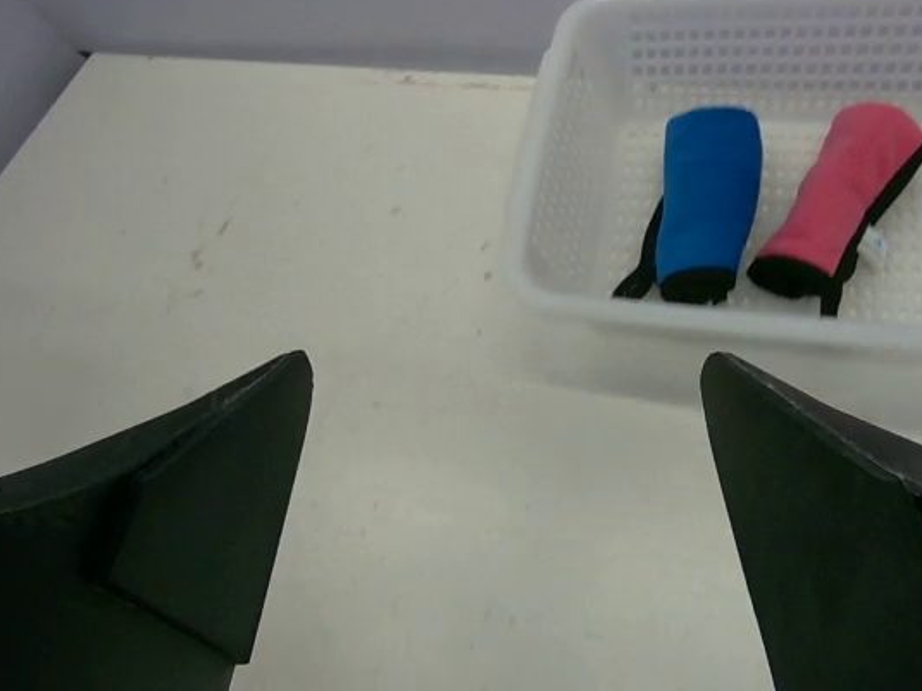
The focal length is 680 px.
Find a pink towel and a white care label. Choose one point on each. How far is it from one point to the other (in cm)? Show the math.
Pink towel: pixel (874, 149), depth ~ 43.9 cm
White care label: pixel (874, 247), depth ~ 44.8 cm
Gap across the image ~ 6.4 cm
Depth gap = 44.8 - 43.9 = 0.9 cm
Distance = sqrt(gap across the image**2 + depth gap**2) = sqrt(6.4**2 + 0.9**2) = 6.5 cm
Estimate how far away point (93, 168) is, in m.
0.683
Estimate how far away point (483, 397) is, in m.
0.470
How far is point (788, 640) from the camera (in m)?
0.104
